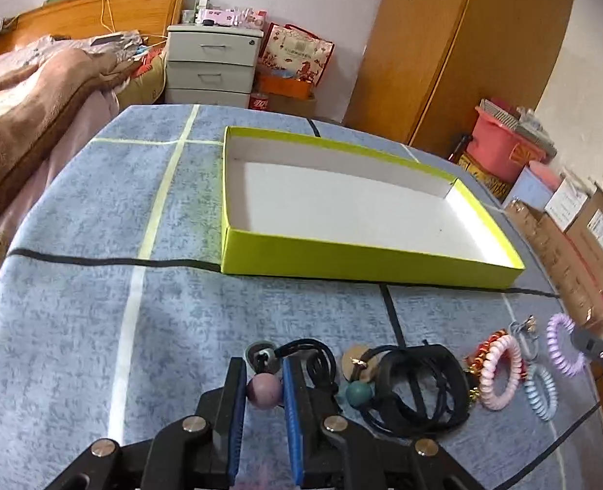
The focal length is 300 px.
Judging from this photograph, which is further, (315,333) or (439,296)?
(439,296)

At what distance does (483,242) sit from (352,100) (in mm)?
1624

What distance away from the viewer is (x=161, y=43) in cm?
111.0

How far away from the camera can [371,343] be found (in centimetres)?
16.3

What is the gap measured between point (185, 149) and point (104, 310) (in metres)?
0.19

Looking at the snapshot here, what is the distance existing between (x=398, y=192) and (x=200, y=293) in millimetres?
238

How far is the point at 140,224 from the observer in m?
0.18

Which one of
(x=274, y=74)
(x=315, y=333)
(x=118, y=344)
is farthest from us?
(x=274, y=74)

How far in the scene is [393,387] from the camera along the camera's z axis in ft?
0.48

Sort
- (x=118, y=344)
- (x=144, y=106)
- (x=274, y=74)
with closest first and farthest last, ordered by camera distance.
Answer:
(x=118, y=344)
(x=144, y=106)
(x=274, y=74)

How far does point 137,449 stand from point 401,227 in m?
0.26

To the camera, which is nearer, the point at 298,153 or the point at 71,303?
the point at 71,303

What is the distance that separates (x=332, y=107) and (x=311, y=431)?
193.7 centimetres

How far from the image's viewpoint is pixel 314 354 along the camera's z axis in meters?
0.14

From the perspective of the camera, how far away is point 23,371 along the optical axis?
0.09 metres

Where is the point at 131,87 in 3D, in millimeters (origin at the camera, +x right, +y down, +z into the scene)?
(-551, -571, 808)

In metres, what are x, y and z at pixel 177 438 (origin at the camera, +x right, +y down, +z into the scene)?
(-0.029, 0.046, 0.056)

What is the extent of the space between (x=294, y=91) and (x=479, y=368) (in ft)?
5.20

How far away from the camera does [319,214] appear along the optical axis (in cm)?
23.7

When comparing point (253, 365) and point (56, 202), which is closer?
point (253, 365)

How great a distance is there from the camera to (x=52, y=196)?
0.17m

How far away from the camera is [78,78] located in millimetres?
475

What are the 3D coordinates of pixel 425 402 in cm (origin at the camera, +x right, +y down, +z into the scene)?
(7.4, 8.6, 14.4)
